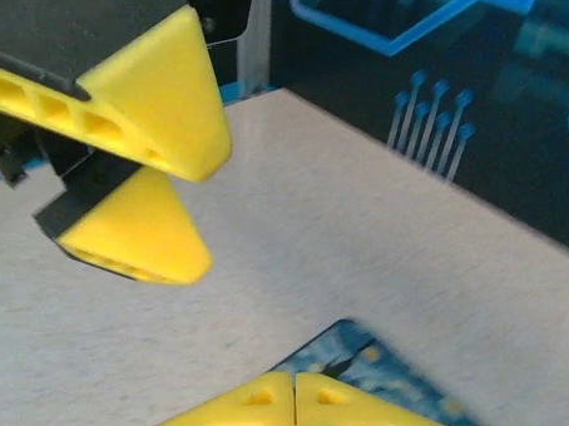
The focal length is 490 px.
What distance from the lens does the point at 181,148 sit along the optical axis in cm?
11.9

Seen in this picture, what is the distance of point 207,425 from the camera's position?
71 mm

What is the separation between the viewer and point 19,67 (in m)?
0.102

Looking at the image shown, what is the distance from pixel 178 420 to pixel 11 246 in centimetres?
56.5

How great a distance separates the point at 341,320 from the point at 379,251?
7.68 inches

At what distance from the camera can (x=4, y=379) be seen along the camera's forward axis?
430mm

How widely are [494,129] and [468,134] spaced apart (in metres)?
0.039

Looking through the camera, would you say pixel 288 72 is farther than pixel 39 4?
Yes

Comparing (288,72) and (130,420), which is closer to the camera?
(130,420)

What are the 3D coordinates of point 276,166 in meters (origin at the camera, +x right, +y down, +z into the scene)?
(-0.012, -0.068, 0.711)

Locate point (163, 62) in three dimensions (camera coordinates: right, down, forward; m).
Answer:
(-0.028, -0.035, 0.112)

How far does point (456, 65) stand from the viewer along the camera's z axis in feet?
2.068

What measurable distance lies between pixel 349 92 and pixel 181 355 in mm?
507

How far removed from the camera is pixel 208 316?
497 millimetres

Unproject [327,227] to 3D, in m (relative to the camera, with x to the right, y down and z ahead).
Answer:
(0.054, 0.018, 0.613)

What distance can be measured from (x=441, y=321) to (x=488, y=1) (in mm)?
374

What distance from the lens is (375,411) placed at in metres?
0.074

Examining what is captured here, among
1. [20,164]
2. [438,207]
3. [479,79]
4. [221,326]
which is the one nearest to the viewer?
[20,164]

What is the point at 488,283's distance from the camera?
0.554 metres

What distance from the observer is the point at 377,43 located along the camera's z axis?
2.337 feet

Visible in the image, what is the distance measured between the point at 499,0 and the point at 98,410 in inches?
23.48

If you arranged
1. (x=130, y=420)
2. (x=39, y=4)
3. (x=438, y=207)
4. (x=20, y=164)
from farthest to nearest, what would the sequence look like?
(x=438, y=207), (x=130, y=420), (x=20, y=164), (x=39, y=4)

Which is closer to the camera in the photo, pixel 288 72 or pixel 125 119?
pixel 125 119
